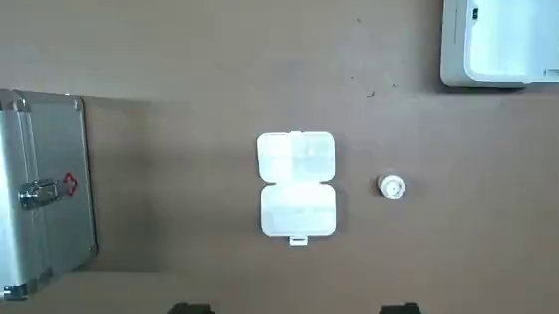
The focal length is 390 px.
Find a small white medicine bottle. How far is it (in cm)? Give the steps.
Location: (393, 187)
Endpoints: (377, 187), (405, 187)
Apparent size = 405 - 377 = 28 px
Real size ~ 3.9 cm
Depth = focal length * real size / apparent size = 390 * 3.9 / 28 = 54.3 cm
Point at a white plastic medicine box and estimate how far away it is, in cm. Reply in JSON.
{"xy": [296, 184], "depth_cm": 56.8}
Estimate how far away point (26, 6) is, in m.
0.537
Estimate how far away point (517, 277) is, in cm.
60.5
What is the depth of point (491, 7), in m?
0.523
